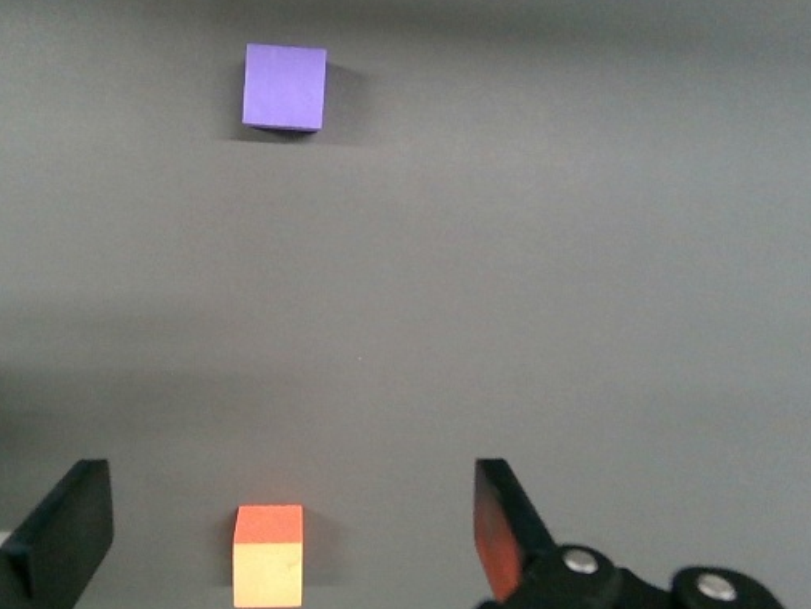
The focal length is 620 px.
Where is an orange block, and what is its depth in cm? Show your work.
Location: (270, 531)
Edges: (233, 556), (302, 556)
Size in pixels = 302 - 233 = 69 px
Real size ≈ 6.0 cm
Distance from the camera = focal length × real size / size in pixels = 620 × 6.0 / 69 = 53.9 cm
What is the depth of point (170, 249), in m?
0.553
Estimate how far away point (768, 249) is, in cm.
58.1
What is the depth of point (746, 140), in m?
0.564
